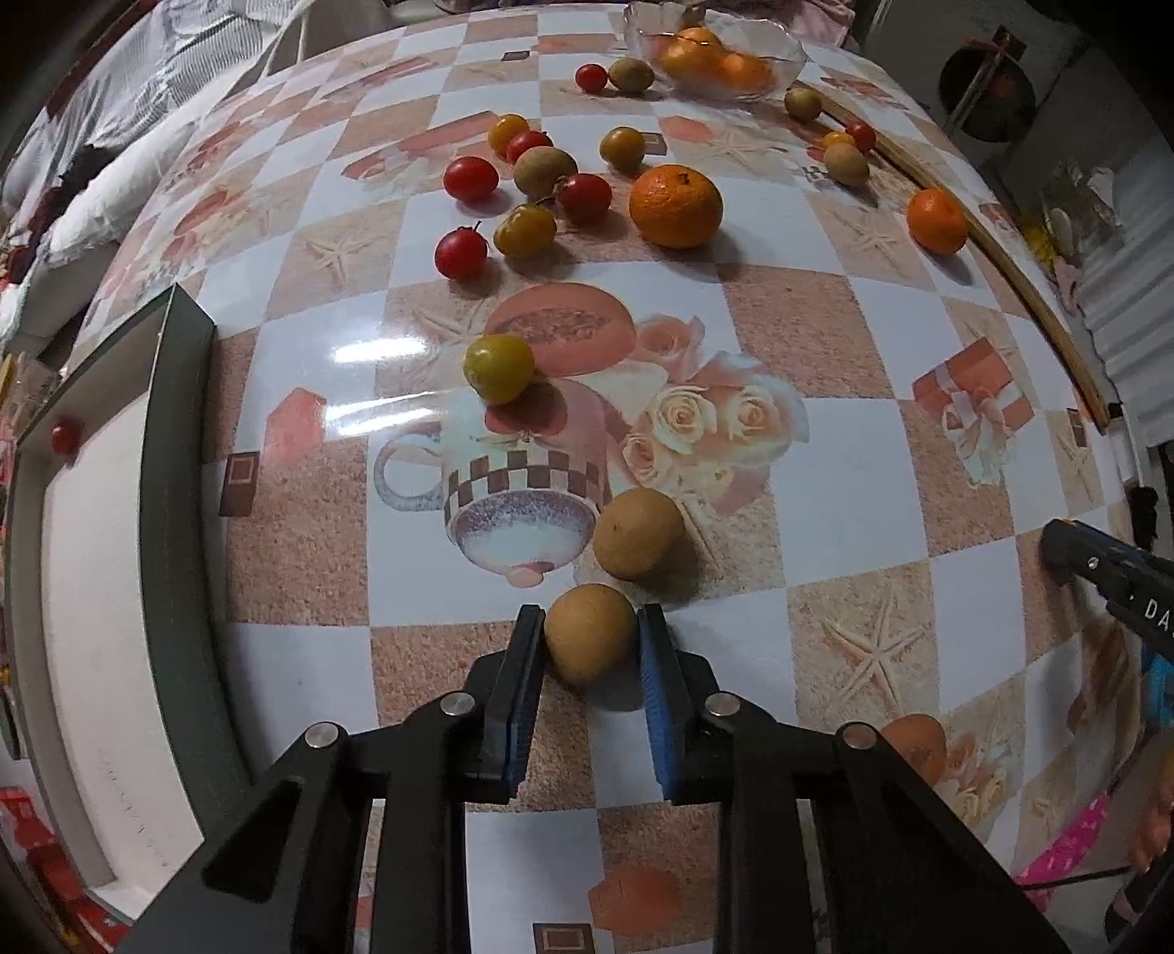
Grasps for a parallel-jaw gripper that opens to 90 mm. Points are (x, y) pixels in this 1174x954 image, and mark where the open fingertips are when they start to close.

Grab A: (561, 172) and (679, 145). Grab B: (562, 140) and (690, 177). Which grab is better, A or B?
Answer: B

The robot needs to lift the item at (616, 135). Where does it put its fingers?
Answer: [[570, 142], [676, 178]]

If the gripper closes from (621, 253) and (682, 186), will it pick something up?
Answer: Yes

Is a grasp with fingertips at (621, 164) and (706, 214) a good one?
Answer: No

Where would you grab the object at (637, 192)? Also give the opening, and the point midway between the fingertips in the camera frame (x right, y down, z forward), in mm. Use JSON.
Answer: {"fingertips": [[624, 197], [721, 252]], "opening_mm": 48, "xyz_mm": [32, -111, 154]}

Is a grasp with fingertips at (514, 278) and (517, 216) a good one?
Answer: Yes

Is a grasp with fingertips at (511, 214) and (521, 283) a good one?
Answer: Yes

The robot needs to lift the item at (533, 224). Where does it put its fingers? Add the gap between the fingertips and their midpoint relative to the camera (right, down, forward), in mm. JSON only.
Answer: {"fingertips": [[486, 219], [508, 287]], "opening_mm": 42, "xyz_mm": [-36, -96, 152]}

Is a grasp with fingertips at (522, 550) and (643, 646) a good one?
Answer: No

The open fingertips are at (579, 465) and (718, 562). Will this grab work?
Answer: Yes

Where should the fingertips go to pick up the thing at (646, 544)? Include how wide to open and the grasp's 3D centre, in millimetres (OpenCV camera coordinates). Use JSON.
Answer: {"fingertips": [[572, 491], [692, 583]], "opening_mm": 44, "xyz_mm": [12, 10, 128]}

